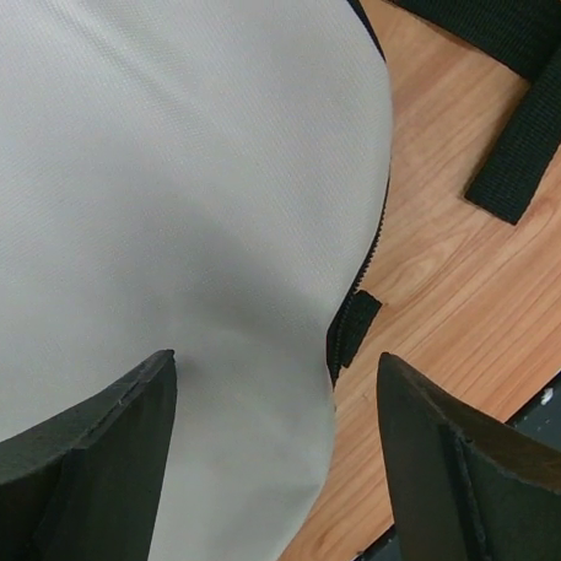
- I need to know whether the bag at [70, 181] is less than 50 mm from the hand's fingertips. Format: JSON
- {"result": false}
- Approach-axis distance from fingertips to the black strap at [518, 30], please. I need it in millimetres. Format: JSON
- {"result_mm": 116}
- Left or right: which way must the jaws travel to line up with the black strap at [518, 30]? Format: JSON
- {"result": "right"}
